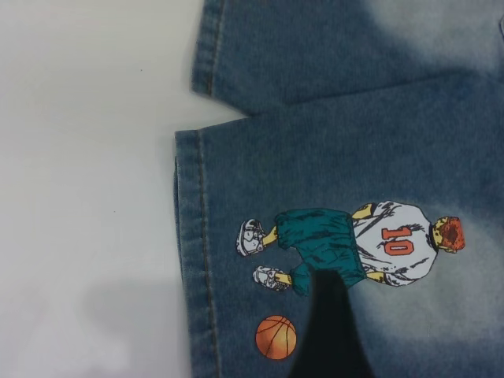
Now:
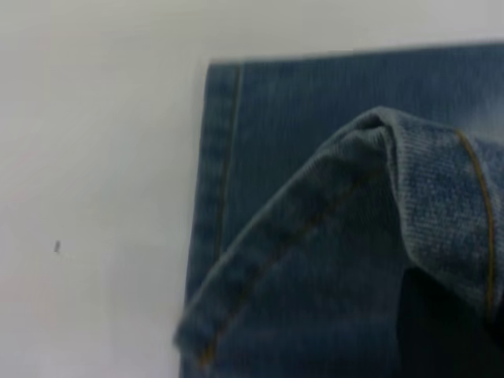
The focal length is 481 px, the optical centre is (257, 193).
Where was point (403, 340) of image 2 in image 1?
on the gripper
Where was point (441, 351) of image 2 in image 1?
on the gripper
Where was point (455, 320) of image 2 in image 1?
on the gripper
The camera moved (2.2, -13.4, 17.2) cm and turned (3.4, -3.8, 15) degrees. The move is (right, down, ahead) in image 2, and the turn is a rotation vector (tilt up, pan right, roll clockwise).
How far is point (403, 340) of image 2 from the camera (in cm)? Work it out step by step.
In image 1: it moves with the camera, so can't triangulate
Depth by eye ~ 12.1 cm
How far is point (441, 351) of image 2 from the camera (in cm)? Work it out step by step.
In image 1: it moves with the camera, so can't triangulate
Depth by eye ~ 8.8 cm
